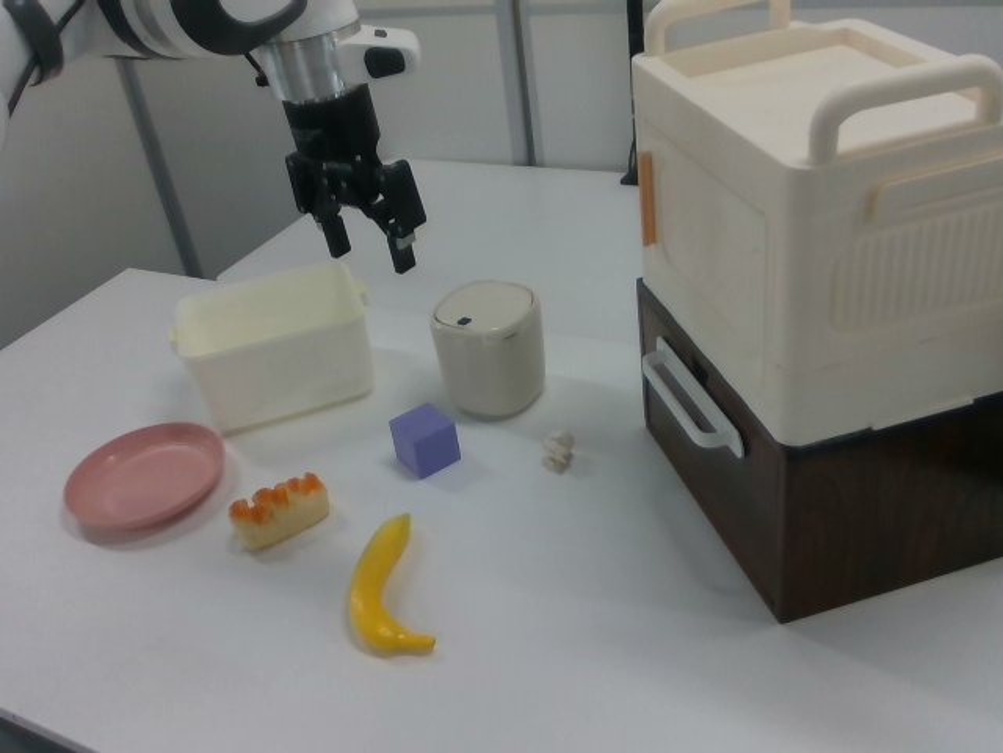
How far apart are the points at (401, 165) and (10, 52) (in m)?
0.303
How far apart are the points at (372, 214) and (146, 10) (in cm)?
24.3
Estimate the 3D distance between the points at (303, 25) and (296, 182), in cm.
17.8
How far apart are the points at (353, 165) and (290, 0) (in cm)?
15.8
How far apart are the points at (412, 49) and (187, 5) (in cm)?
18.7
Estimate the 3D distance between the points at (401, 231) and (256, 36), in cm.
20.4
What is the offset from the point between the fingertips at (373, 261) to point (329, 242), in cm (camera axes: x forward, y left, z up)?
1.0, 4.4, 1.9
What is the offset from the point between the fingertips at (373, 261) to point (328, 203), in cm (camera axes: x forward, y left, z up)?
-1.8, 4.0, 5.2
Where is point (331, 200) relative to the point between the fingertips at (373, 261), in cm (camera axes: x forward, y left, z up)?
-1.5, 3.8, 5.6
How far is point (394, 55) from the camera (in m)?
0.780
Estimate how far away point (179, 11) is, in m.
0.667
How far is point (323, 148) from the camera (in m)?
0.810
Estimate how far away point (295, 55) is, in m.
0.762
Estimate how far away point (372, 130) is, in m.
0.825
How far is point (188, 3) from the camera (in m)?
0.665
